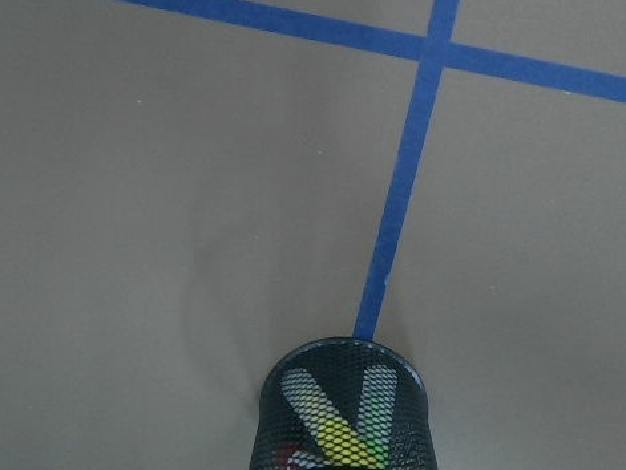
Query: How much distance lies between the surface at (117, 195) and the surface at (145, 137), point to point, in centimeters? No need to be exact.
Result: 3 cm
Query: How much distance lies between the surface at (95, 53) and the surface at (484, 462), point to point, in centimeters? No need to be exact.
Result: 27 cm
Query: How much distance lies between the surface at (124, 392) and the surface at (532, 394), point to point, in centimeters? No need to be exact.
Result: 20 cm
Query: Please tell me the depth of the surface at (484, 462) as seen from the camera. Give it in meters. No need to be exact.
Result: 0.31 m
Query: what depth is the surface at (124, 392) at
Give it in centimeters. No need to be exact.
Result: 31 cm
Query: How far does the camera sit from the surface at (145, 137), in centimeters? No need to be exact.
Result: 27 cm
